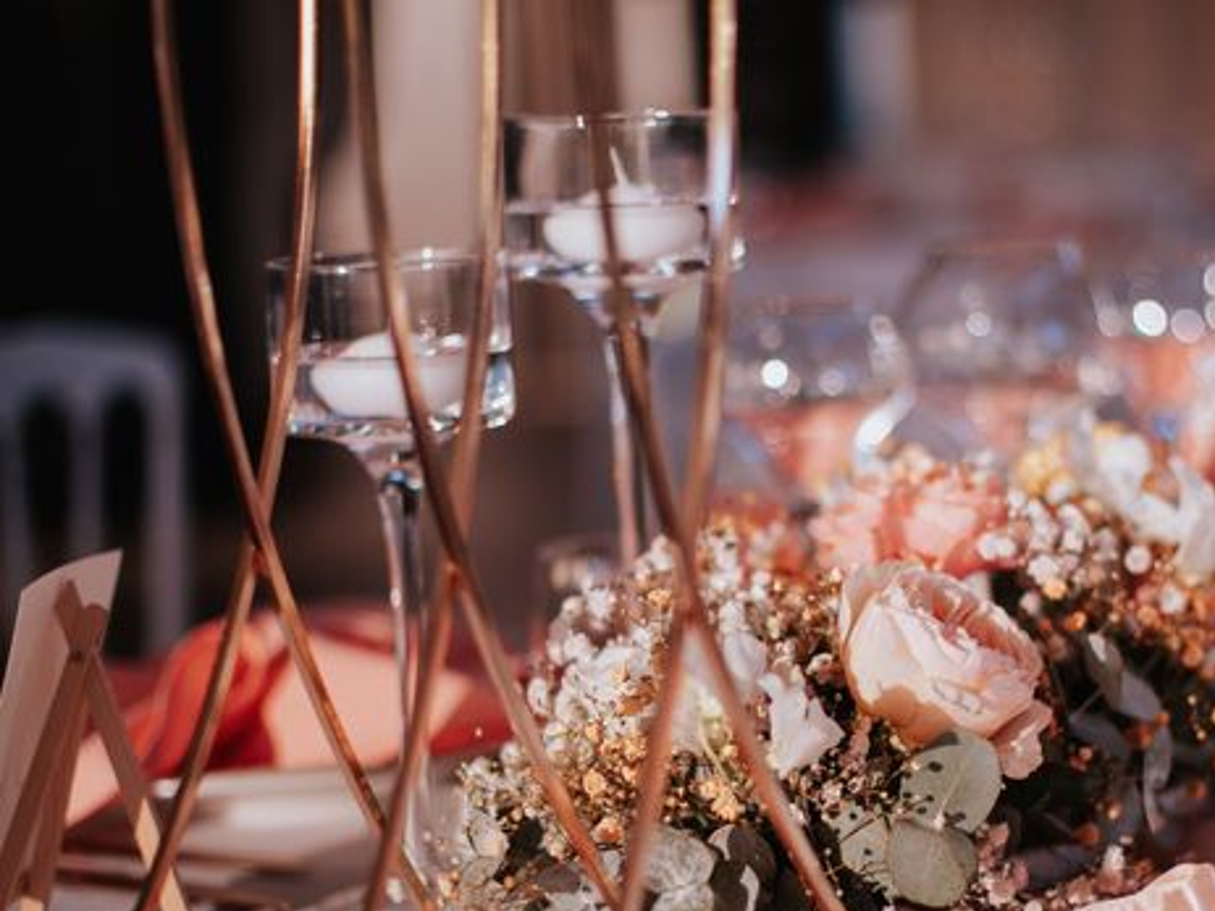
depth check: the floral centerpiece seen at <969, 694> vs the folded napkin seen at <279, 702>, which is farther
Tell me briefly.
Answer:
Looks like the folded napkin.
